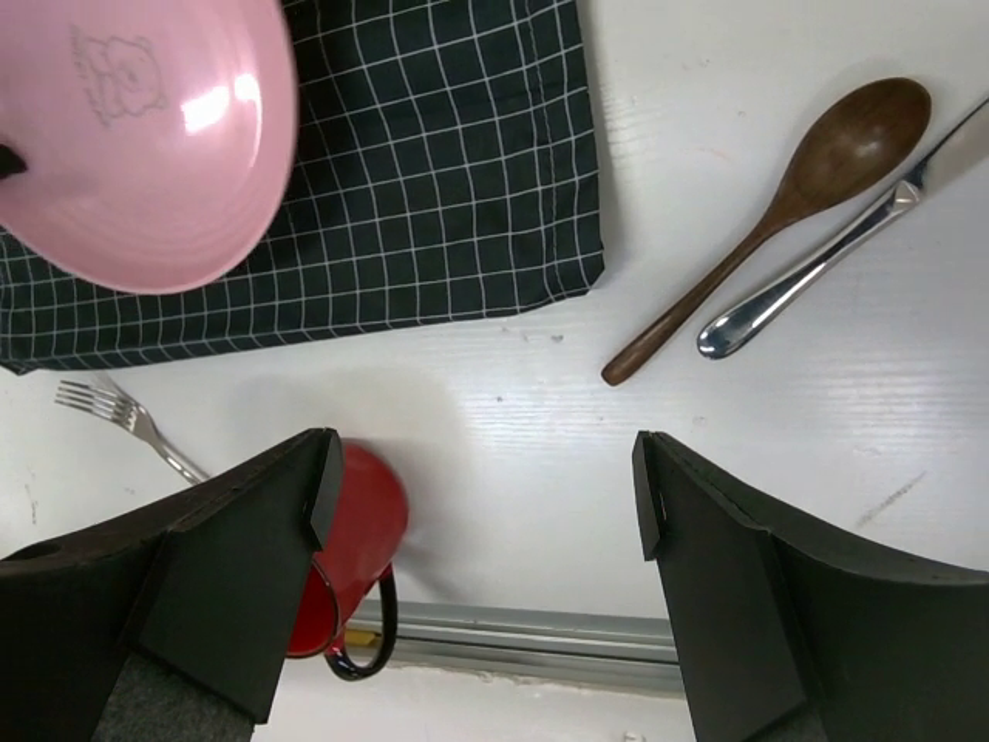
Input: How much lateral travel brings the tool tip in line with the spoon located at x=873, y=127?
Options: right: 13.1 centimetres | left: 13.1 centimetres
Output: right: 13.1 centimetres
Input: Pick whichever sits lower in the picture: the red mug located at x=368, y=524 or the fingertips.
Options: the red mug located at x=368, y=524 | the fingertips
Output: the red mug located at x=368, y=524
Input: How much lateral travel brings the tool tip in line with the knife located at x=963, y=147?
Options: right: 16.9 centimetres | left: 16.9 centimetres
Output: right: 16.9 centimetres
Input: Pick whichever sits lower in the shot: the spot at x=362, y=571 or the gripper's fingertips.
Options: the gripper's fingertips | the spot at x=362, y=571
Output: the spot at x=362, y=571
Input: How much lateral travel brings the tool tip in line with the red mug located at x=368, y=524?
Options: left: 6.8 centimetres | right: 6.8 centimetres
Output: left: 6.8 centimetres
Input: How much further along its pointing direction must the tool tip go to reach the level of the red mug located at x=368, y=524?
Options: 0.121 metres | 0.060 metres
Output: 0.060 metres
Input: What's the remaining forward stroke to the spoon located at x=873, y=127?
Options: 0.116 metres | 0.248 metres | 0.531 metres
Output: 0.116 metres
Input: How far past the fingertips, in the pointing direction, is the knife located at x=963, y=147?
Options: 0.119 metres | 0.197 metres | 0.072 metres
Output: 0.119 metres
